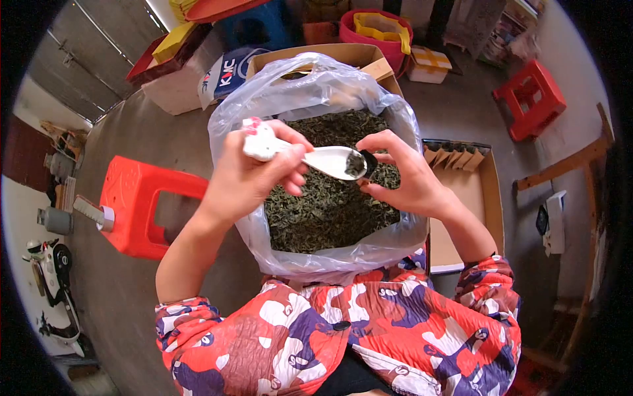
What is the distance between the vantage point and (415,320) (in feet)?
0.639

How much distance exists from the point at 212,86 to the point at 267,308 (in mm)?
765

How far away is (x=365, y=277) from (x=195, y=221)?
0.292 meters

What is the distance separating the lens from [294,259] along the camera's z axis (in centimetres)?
27.9

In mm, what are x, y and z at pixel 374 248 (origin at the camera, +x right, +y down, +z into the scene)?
(92, 84, 282)

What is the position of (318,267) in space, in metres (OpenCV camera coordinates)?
(0.010, 0.109, 0.279)

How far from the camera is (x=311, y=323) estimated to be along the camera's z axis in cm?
18.9

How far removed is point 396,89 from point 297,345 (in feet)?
1.422

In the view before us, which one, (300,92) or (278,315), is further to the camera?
(300,92)

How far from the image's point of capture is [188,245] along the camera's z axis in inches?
7.25

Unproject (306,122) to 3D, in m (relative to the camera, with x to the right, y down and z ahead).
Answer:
(-0.009, -0.123, 0.346)

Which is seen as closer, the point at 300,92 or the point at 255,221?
the point at 300,92

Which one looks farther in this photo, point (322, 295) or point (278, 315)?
point (322, 295)

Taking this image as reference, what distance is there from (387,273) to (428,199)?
6.78 inches

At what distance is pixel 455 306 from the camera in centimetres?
16.4

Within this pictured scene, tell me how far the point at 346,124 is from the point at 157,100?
63.04 inches

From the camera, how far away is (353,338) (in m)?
0.175

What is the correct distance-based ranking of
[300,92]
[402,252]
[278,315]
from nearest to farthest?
1. [278,315]
2. [300,92]
3. [402,252]

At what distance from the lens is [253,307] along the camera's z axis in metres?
0.198

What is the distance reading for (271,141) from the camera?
0.566ft

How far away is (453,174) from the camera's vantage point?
0.584m

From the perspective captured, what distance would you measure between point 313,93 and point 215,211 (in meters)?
0.205

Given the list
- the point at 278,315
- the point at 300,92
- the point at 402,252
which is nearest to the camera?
the point at 278,315
